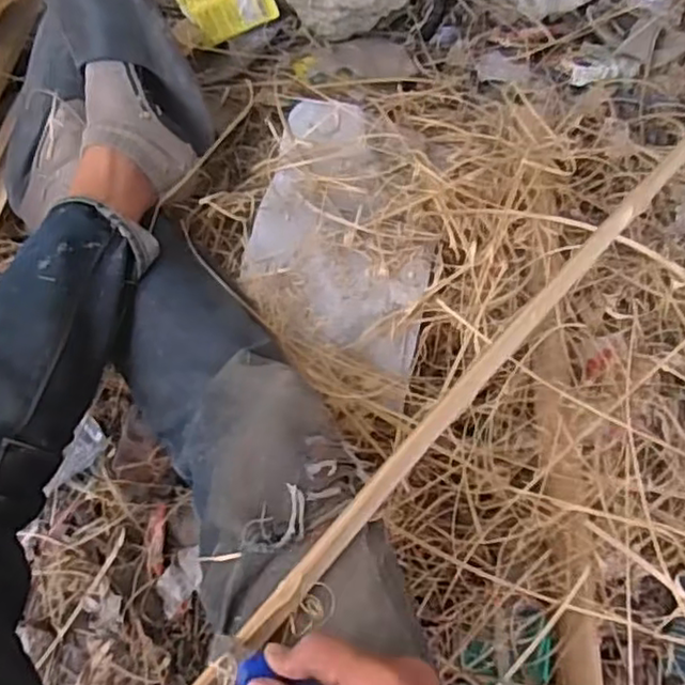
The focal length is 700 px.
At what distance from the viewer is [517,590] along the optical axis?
63.8cm

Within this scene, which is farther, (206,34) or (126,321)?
(206,34)

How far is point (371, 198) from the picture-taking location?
74.3 cm

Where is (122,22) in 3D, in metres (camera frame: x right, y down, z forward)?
(-0.216, -0.313, 0.684)

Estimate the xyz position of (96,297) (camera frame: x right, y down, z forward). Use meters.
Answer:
(-0.216, -0.039, 0.606)

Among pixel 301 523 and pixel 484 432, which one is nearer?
pixel 301 523

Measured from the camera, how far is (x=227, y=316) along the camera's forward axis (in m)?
0.624

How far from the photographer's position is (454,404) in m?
0.534

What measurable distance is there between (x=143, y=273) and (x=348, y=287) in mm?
209

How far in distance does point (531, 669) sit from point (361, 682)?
0.366 meters

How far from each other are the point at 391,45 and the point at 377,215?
35.6cm

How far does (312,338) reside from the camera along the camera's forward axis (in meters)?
0.700

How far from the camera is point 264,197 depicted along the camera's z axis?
0.773 meters

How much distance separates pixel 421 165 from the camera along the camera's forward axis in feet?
2.481

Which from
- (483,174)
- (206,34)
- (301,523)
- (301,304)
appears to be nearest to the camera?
(301,523)

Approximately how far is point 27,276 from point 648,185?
568 mm

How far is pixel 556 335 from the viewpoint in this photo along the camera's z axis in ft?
2.465

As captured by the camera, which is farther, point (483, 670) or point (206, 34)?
point (206, 34)

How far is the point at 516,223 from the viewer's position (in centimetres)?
76.7

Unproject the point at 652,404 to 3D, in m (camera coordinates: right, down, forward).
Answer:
(0.316, 0.064, 0.737)

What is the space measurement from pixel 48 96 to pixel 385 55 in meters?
0.451

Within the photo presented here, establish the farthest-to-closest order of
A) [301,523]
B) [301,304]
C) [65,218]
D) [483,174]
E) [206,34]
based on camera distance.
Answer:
[206,34]
[483,174]
[301,304]
[65,218]
[301,523]

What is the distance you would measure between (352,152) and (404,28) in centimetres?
32.8
